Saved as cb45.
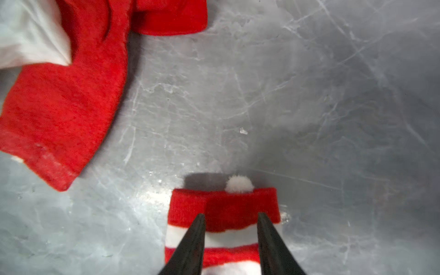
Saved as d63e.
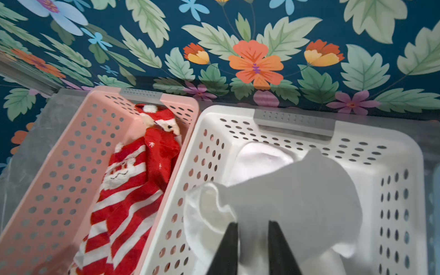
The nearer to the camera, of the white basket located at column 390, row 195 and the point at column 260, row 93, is the white basket located at column 390, row 195.
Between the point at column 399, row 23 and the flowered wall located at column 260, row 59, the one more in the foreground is the point at column 399, row 23.
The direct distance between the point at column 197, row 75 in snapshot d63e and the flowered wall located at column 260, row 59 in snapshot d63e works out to 113 millimetres.
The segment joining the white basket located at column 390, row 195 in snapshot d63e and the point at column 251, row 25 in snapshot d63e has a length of 207 millimetres.
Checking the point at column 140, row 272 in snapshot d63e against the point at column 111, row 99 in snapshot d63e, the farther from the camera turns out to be the point at column 111, row 99 in snapshot d63e.
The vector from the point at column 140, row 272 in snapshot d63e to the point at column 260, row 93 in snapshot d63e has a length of 239 millimetres.
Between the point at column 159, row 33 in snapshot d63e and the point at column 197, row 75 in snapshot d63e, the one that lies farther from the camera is the point at column 197, row 75 in snapshot d63e.
